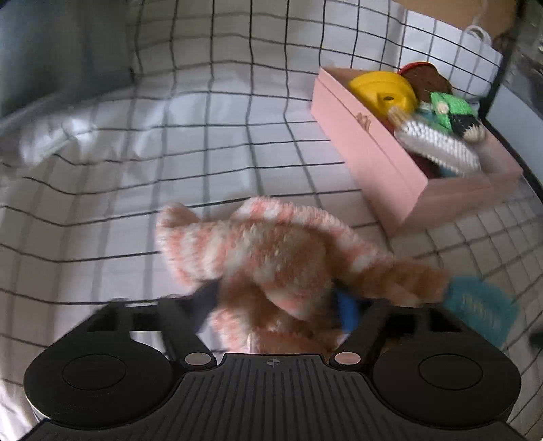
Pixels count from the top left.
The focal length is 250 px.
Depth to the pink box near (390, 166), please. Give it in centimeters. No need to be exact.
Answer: approx. 17 cm
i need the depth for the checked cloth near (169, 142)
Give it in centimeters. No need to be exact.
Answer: approx. 24 cm
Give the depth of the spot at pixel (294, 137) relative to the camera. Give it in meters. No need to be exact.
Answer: approx. 0.26 m
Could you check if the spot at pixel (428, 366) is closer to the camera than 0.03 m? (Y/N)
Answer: N
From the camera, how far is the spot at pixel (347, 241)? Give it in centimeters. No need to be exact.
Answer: approx. 13 cm
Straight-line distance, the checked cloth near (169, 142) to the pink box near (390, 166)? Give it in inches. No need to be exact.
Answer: approx. 8 in
